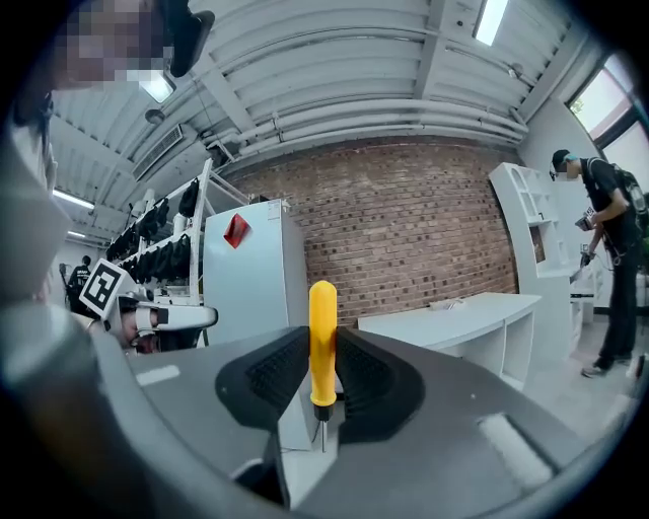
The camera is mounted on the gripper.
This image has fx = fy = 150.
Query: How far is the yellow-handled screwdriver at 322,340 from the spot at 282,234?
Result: It comes to 68.8 centimeters.
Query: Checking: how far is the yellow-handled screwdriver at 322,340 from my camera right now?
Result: 10.5 centimeters, roughly.
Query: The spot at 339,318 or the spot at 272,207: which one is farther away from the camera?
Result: The spot at 339,318 is deeper.
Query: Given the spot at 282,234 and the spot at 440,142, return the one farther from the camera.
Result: That's the spot at 440,142.
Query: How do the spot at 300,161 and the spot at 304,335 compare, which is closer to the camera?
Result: The spot at 304,335 is closer to the camera.
